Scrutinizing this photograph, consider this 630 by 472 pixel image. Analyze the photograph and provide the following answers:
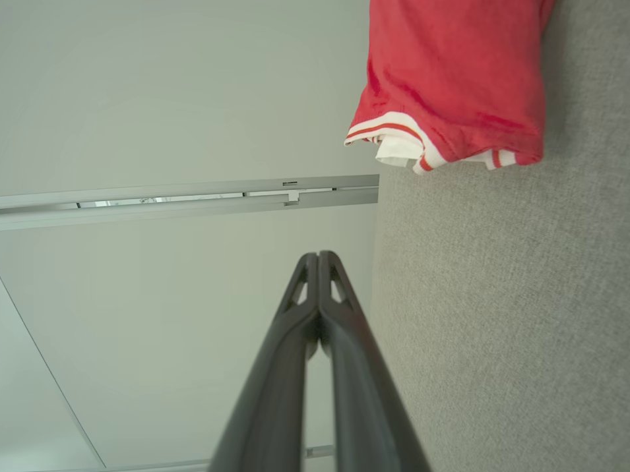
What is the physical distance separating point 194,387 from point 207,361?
0.12 meters

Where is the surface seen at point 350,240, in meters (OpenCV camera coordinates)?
(0.093, 0.013, 0.858)

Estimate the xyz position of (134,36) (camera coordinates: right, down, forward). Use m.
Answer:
(-0.365, -0.403, 0.630)

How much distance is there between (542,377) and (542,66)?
0.17m

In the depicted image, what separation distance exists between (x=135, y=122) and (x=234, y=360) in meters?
0.71

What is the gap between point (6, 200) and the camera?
0.73 metres

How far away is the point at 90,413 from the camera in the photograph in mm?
1021

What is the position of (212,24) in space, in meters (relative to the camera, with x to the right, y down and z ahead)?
(-0.206, -0.427, 0.637)

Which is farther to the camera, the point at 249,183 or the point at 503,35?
the point at 249,183

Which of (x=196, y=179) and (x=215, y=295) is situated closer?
(x=196, y=179)

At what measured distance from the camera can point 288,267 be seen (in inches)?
33.92

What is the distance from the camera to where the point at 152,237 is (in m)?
0.80

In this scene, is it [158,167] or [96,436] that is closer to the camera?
[158,167]

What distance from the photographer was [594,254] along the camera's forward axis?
146 millimetres

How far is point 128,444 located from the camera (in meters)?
1.10

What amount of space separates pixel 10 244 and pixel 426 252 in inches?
38.66

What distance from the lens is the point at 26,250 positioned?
0.78 m

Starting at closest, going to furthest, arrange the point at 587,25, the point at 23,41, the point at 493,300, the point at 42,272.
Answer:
the point at 587,25 < the point at 493,300 < the point at 23,41 < the point at 42,272

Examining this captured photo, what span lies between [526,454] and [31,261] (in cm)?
104.5

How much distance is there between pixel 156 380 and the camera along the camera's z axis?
991 mm

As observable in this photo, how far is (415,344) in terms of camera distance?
0.35 metres

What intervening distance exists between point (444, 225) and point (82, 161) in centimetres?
79.3

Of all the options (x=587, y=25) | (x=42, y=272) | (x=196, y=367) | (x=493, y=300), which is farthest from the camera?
(x=196, y=367)
